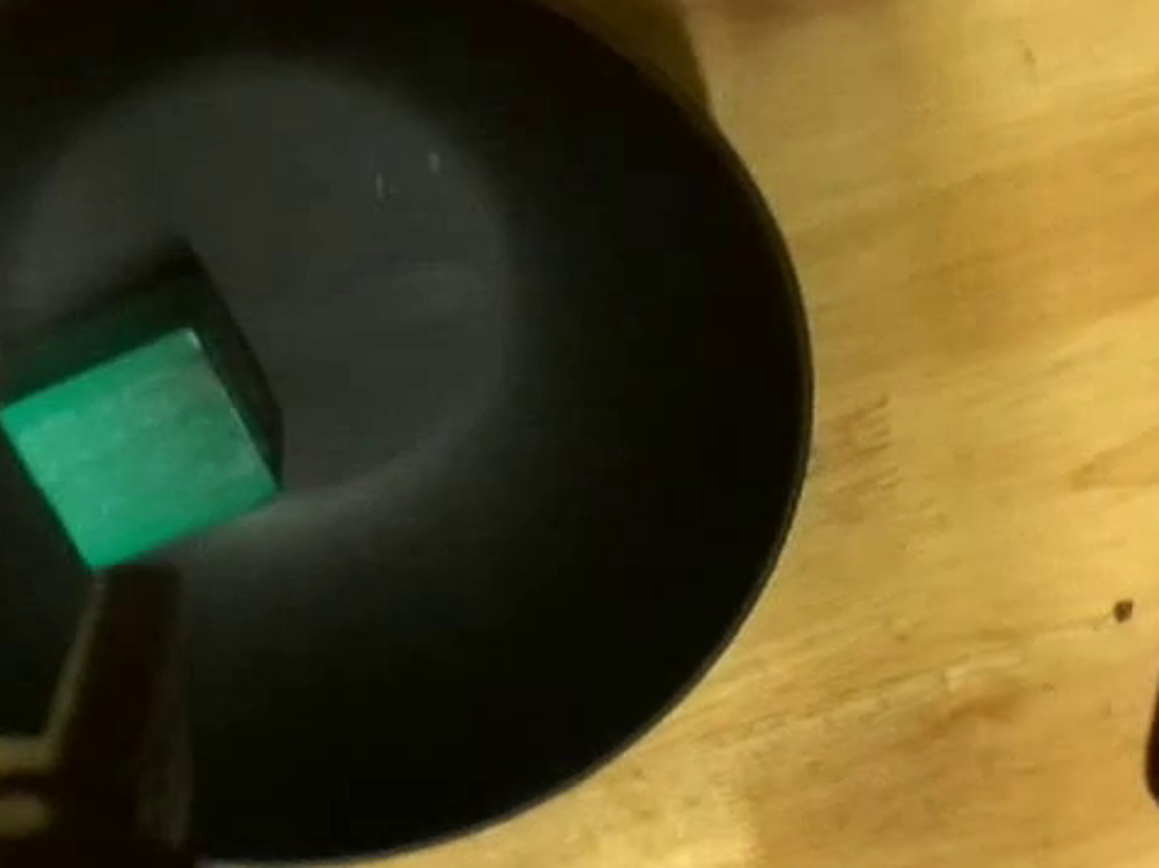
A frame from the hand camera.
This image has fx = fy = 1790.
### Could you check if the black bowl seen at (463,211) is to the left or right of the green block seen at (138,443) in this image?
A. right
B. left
A

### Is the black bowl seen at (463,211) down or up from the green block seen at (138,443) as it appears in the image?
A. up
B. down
A

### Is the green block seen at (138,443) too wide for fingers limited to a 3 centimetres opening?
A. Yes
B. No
A

